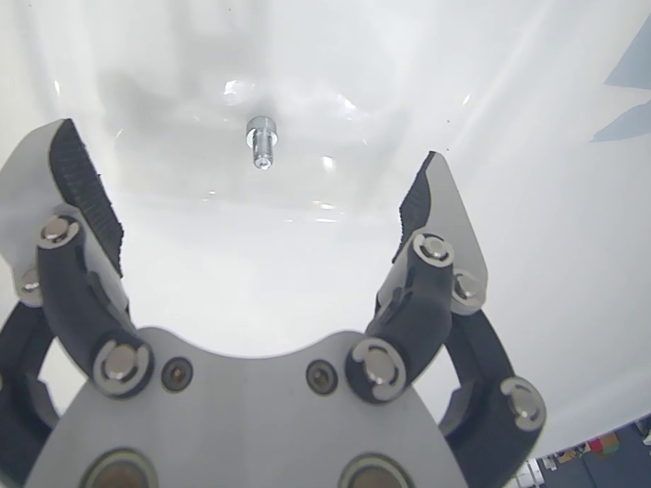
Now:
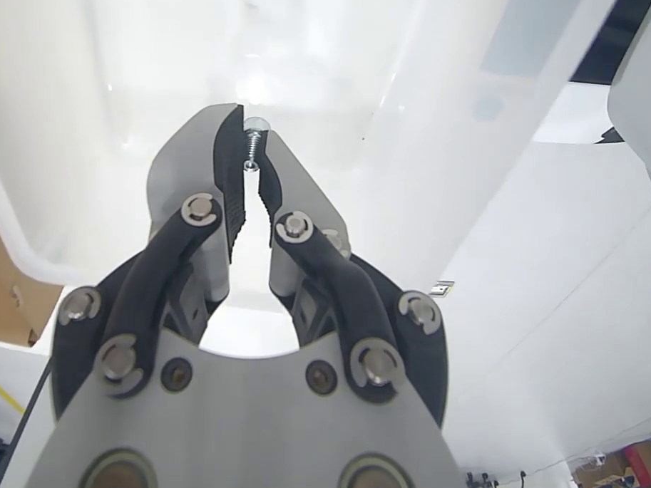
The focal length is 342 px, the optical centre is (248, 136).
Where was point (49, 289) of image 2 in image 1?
out of view
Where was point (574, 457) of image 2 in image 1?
hidden
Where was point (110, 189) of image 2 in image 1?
hidden
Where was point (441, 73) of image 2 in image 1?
[552, 100]
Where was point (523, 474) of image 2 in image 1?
hidden
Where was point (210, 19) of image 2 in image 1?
[225, 9]
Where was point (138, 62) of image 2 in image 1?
[103, 74]
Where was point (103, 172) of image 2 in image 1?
hidden
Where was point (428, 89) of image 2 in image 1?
[529, 120]
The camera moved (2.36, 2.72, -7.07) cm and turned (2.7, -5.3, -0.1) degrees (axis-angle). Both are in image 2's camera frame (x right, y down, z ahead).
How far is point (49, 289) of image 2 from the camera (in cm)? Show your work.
Same point in image 1: out of view, so can't triangulate
Estimated depth ≈ 30.5 cm
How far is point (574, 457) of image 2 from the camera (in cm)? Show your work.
Same point in image 1: hidden, so can't triangulate
Estimated depth ≈ 294.6 cm
